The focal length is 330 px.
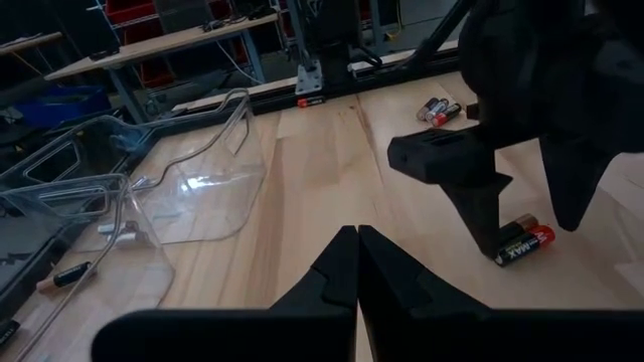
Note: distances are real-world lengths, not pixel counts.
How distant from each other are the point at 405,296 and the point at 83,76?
392.4 centimetres

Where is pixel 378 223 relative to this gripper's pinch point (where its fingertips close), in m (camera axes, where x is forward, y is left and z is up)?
(0.203, -0.042, -0.019)

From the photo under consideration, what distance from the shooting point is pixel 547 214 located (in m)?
0.28

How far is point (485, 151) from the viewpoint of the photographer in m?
0.18

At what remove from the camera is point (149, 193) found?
45.8 centimetres

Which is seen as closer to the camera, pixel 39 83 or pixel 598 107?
pixel 598 107

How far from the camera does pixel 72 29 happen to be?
10.669 feet

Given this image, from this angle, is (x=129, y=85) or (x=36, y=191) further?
(x=129, y=85)

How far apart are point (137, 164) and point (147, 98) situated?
3.29 meters

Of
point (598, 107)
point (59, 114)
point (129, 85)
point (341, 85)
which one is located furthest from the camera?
point (129, 85)

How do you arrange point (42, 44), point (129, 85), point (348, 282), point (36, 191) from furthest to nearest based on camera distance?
point (42, 44) → point (129, 85) → point (36, 191) → point (348, 282)

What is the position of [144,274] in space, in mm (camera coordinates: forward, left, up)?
(327, 181, -91)

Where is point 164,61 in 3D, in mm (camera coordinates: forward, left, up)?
(3141, 1546, 1184)

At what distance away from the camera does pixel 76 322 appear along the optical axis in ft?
0.97

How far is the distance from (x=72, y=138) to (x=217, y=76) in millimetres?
3072

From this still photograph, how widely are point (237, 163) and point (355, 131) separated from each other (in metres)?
0.18

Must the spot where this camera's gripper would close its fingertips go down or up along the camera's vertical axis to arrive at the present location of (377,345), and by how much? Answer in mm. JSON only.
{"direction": "down", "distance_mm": 20}

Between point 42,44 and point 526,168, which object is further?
point 42,44

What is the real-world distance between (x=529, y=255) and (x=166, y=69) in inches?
143.18

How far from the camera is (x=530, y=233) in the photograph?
0.25 m

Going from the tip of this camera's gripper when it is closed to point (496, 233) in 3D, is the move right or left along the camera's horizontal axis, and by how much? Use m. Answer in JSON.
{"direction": "right", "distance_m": 0.105}

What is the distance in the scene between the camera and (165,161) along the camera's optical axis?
534mm

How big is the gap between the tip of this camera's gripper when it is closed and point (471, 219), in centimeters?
14.1

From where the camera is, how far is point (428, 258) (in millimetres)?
267

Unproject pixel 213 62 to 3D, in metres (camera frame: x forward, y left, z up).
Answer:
(3.014, 1.022, 1.124)

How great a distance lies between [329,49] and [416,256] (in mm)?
416

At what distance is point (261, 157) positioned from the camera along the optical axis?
0.47m
